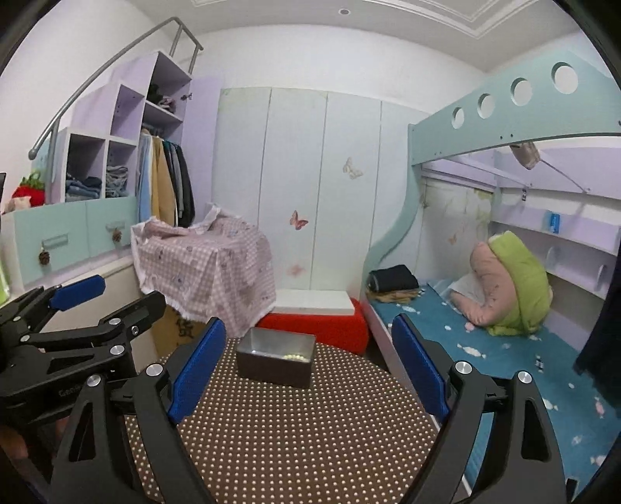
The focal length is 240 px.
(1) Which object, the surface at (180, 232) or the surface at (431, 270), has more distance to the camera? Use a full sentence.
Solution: Of the surface at (180, 232) and the surface at (431, 270), the more remote from the camera is the surface at (431, 270).
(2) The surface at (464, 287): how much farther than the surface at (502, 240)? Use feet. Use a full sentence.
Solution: The distance from the camera to the surface at (464, 287) minus the distance to the surface at (502, 240) comes out to 0.6ft.
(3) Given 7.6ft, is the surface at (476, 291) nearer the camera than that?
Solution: yes
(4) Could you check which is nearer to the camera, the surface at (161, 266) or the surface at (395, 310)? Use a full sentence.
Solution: Checking the surface at (161, 266) against the surface at (395, 310), the one with less depth is the surface at (161, 266).
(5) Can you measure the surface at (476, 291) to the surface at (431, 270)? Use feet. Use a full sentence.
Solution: The actual distance between the surface at (476, 291) and the surface at (431, 270) is close to 1.7ft.
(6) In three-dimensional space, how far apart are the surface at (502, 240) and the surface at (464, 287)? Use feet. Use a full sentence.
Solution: Between the surface at (502, 240) and the surface at (464, 287), the distance is 1.3ft.
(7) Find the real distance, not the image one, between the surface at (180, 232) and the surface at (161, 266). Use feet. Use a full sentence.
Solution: A straight line from the surface at (180, 232) to the surface at (161, 266) would be 1.0ft long.
